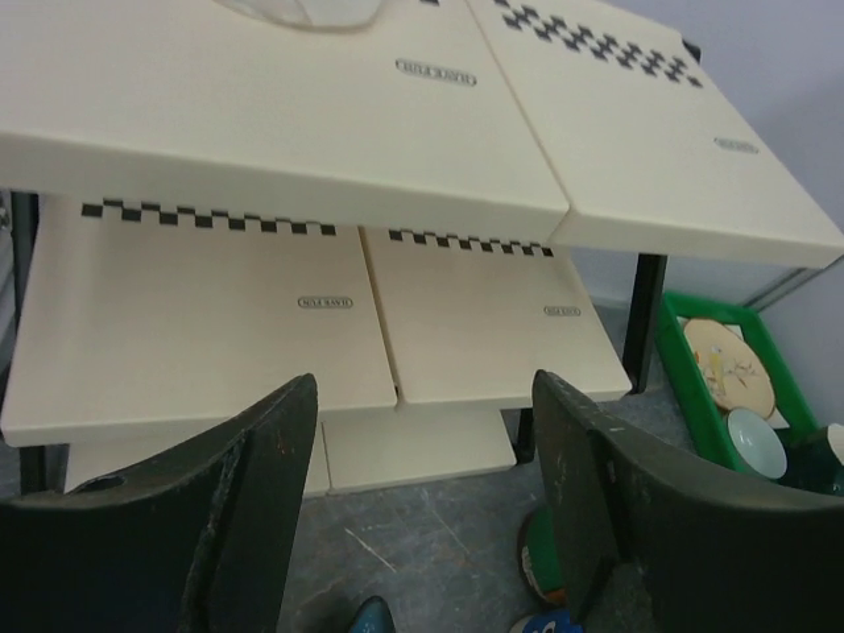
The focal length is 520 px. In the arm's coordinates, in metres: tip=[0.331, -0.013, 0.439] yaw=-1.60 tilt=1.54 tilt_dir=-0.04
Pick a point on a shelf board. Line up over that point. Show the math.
Shelf board: at (479, 317)
Spot straight below the gripper: (423, 383)
Offset right in the image ≈ 0.124 m
Offset up in the image ≈ 0.202 m
Image right, in the arm's axes = (cos(yaw), sin(yaw)) = (cos(-1.60), sin(-1.60)) = (-0.029, -1.000)
Image up, in the arm's axes = (-sin(yaw), cos(yaw)) = (1.000, -0.029)
Move = offset right · image right + offset up · image up = 0.124 · (-0.029, -1.000) + 0.202 · (1.000, -0.029) = (0.198, -0.130) m
Goal = tip + move = (0.331, -0.013) + (0.198, -0.130) = (0.529, -0.143) m
Distance to move = √(0.198² + (-0.130)²) = 0.237 m
Already lined up (within 0.02 m)? 0.237 ≥ 0.02, so no
